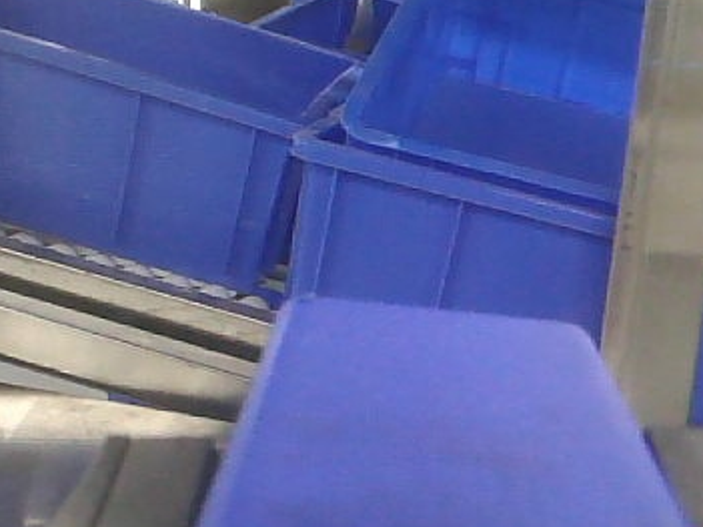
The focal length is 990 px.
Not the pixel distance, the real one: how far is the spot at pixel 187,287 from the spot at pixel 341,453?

773 mm.

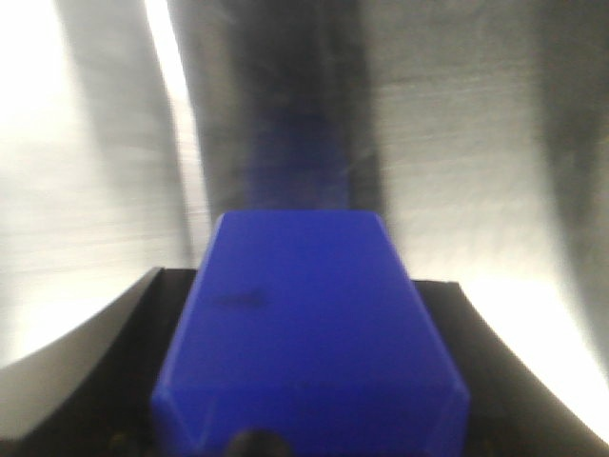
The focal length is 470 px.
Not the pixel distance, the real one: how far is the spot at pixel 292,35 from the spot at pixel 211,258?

103 mm.

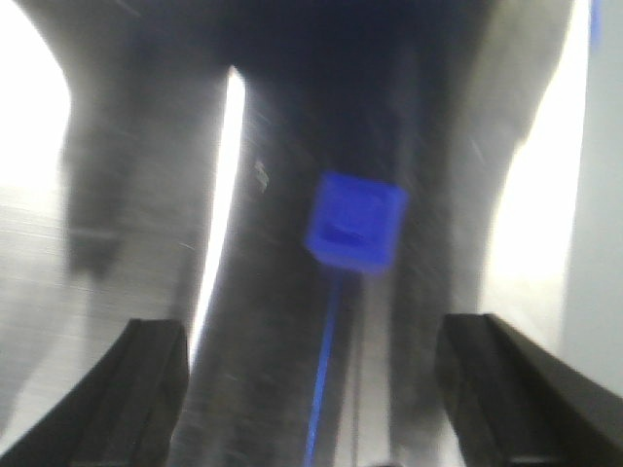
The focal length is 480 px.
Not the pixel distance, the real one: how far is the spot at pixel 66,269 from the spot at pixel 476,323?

308 mm.

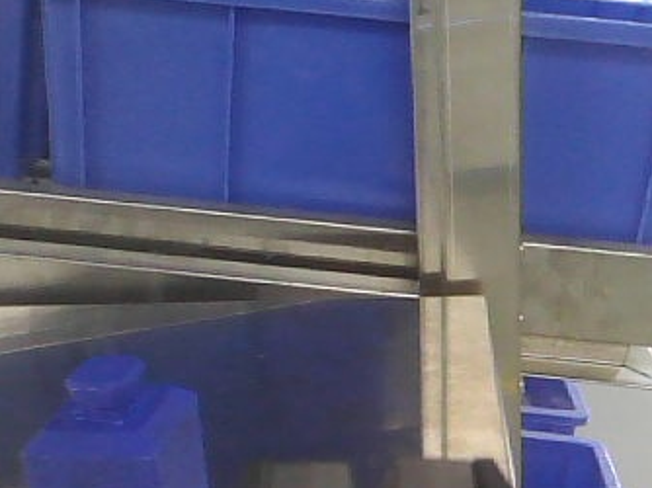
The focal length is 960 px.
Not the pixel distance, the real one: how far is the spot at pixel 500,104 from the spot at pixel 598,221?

147 mm.

